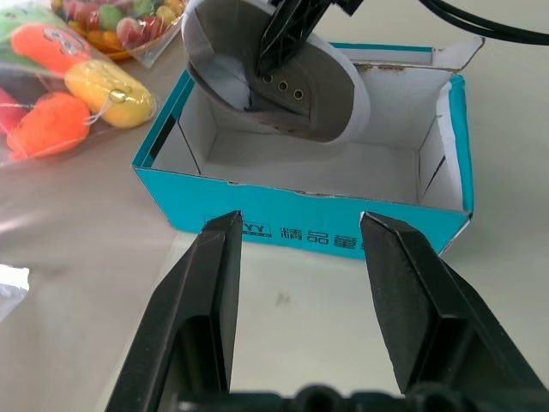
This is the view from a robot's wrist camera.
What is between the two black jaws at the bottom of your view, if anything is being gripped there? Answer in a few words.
Nothing is being gripped
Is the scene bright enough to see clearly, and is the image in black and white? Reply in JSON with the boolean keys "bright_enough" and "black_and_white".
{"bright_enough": true, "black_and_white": false}
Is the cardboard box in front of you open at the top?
Yes, the box is open and its white inside can be seen.
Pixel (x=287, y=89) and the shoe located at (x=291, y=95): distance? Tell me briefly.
Straight line: 0.5 cm.
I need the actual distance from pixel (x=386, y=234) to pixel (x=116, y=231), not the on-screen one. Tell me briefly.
Best guess: 28.1 cm.
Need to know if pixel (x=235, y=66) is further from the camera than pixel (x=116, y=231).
No.
